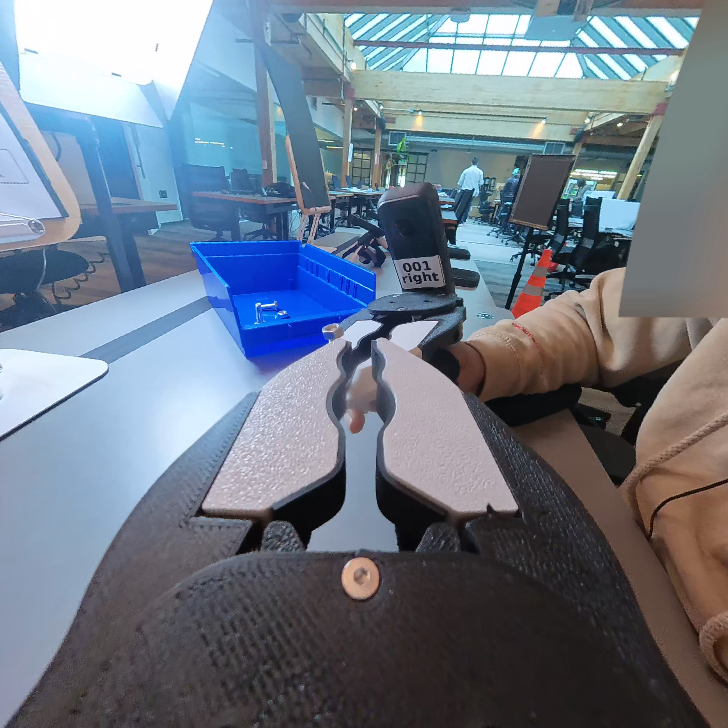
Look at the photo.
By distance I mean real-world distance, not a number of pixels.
The segment joining the point at (81, 119) and the point at (291, 255) has a length of 386 mm.
The segment joining the point at (441, 339) and the point at (424, 408) has a length of 114 mm.
The segment joining the point at (310, 461) and the point at (680, 648) has a length of 266 mm.
Seen from the camera, the point at (291, 255) lies at a depth of 658 mm.
Between the point at (680, 648) and the point at (81, 119), the object deeper in the scene is the point at (81, 119).
From where the picture was taken, the point at (508, 303) is about 1954 mm away.
Of the point at (310, 461) and the point at (441, 339), the more remote from the camera is the point at (441, 339).
